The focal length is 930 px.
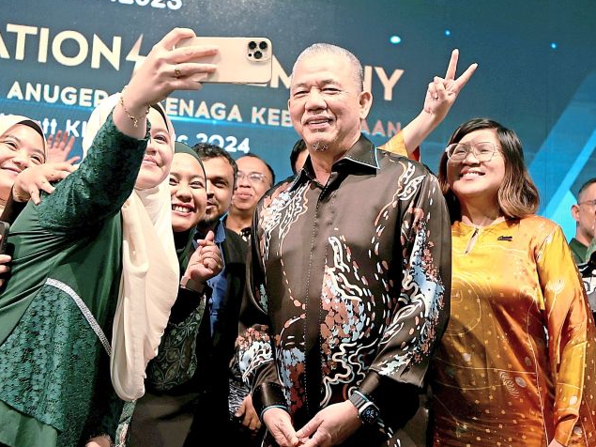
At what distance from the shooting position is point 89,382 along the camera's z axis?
191cm

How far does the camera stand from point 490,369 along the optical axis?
257cm

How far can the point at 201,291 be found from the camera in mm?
3133

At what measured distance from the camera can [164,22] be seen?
537 centimetres

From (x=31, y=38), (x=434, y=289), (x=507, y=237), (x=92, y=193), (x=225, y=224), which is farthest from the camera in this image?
(x=31, y=38)

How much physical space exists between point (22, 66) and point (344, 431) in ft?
12.1

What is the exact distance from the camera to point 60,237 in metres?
1.87

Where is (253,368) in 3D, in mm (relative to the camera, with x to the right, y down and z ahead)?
(-111, 364, 2345)

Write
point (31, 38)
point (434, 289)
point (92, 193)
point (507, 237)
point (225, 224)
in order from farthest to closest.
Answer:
point (31, 38), point (225, 224), point (507, 237), point (434, 289), point (92, 193)

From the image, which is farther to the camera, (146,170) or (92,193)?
(146,170)

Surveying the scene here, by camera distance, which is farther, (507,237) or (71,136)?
(71,136)

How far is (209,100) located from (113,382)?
3606 mm

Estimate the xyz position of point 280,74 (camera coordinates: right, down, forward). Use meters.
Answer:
(-0.10, -0.86, 5.39)

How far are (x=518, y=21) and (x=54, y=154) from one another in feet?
13.0

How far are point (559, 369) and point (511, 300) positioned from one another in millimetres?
222

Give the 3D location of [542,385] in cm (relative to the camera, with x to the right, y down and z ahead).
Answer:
(67, 45, 258)

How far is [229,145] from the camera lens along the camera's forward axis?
17.5 feet

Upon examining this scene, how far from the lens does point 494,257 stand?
264 centimetres

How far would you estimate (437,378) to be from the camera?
2613 millimetres

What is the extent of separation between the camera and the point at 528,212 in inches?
107

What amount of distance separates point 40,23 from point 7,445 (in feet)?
12.5

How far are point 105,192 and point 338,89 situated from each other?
76 cm

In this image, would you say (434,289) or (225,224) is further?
(225,224)
